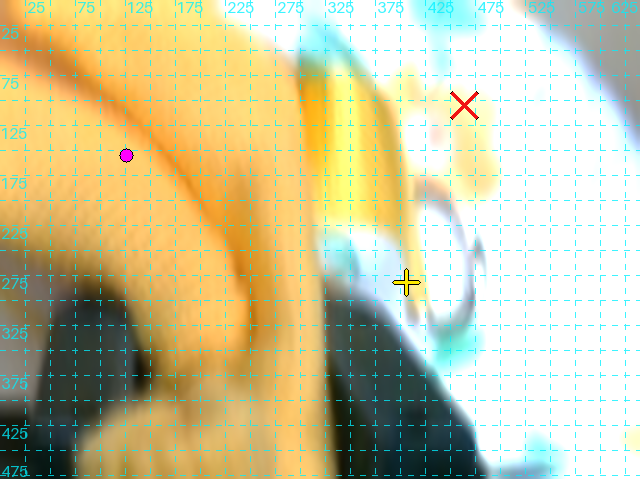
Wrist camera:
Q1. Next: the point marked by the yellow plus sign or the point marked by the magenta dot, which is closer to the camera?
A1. point marked by the magenta dot

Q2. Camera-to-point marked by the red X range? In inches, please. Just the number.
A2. 6.4

